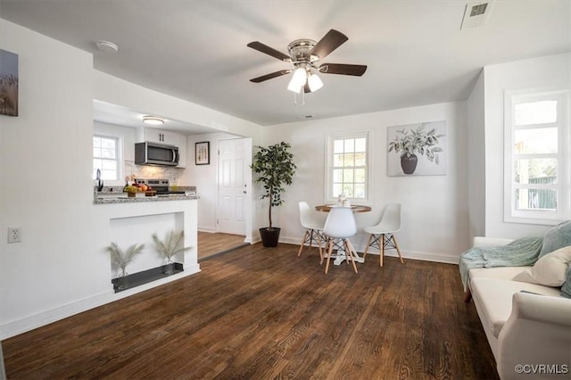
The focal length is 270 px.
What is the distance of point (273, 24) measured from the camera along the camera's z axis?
201 cm

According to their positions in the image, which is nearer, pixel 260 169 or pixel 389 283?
pixel 389 283

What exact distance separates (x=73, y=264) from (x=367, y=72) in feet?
11.2

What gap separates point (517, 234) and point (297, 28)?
2.85 m

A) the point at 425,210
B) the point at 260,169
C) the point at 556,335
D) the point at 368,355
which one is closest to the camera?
the point at 556,335

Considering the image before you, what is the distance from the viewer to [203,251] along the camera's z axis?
4520 mm

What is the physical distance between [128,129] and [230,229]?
299 cm

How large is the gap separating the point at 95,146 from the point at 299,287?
4.73 meters

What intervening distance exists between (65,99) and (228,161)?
3765 mm

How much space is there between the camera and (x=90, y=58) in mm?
2479

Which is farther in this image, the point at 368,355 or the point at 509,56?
the point at 509,56

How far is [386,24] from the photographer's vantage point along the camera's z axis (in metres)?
2.01

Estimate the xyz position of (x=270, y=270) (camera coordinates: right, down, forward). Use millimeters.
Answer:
(-197, 1083, 3578)

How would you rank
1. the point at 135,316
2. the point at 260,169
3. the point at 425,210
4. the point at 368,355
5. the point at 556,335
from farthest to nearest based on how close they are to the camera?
the point at 260,169 → the point at 425,210 → the point at 135,316 → the point at 368,355 → the point at 556,335

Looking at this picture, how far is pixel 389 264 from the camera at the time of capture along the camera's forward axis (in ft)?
12.8

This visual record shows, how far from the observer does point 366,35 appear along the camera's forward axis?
7.05 feet

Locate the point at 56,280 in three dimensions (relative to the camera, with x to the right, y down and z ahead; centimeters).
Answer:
(-195, 77, 227)

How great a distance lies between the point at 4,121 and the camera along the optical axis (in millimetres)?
1994

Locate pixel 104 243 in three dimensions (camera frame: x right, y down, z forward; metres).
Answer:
(-1.77, 0.53, 2.61)

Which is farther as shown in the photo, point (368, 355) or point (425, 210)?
point (425, 210)

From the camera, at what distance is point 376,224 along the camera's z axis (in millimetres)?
4457

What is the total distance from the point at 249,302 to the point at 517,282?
2.16 m

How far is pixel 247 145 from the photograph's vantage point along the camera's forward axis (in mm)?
5266
